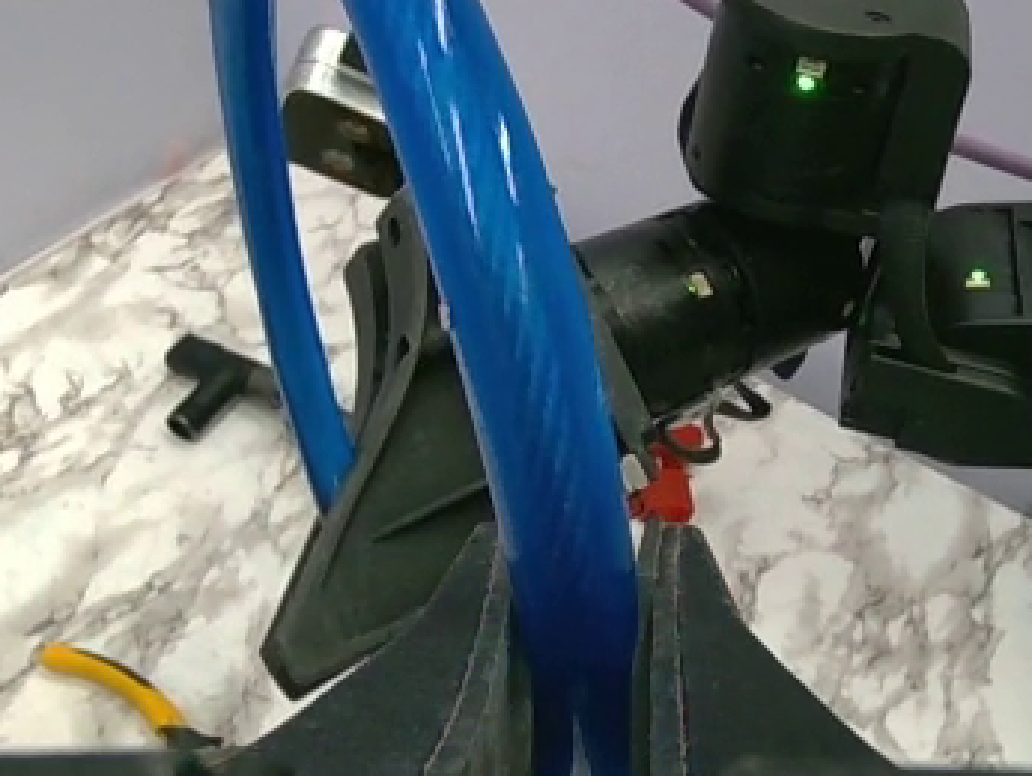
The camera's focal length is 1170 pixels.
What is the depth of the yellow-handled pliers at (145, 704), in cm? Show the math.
True size ≈ 9.5 cm
Edge pixels: (52, 646), (214, 747)
Size in pixels = √((214 − 52)² + (747 − 646)²) = 191 px
Depth = focal length × true size / size in pixels = 1170 × 9.5 / 191 = 58.2 cm
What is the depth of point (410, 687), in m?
0.090
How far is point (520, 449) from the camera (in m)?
0.102
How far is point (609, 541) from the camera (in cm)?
10.7
